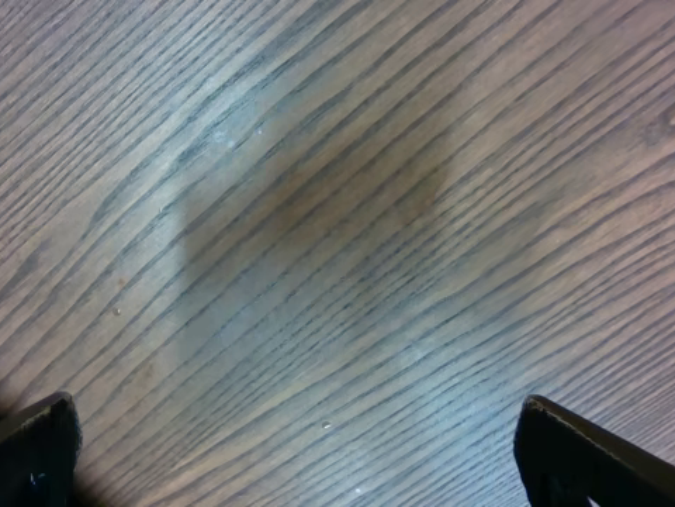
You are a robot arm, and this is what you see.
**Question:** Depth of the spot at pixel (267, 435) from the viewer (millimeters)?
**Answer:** I'd estimate 213mm.

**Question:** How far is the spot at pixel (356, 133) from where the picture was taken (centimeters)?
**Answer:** Its depth is about 18.3cm.

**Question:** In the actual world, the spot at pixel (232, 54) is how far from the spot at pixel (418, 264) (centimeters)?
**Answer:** It comes to 11.3cm.

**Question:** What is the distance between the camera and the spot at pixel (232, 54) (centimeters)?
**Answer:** The spot at pixel (232, 54) sits about 17.1cm away.

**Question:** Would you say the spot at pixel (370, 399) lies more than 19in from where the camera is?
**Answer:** No

